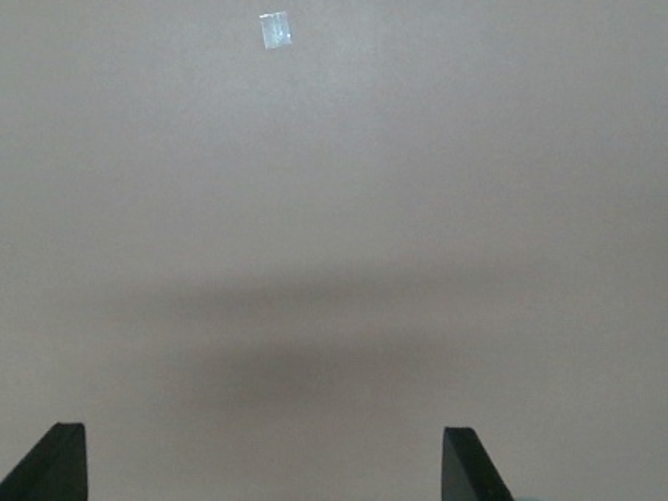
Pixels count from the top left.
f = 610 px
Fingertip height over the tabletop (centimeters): 39.9
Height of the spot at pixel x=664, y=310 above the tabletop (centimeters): 0.0
